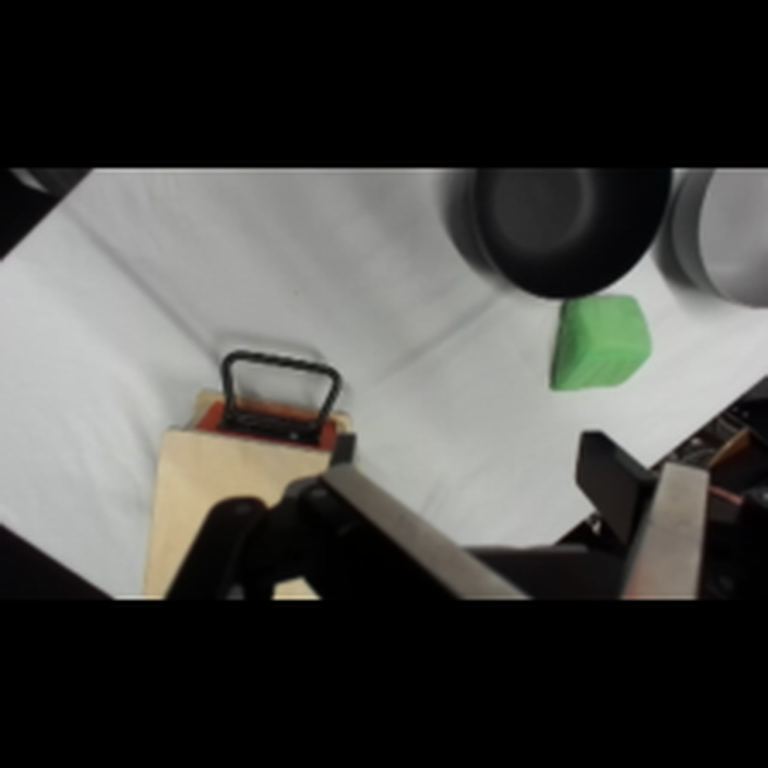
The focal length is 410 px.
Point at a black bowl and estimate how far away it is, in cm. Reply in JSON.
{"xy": [553, 234], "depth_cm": 41.3}
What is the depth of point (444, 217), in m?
0.398
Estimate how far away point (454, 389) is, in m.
0.452
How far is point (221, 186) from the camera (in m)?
0.362
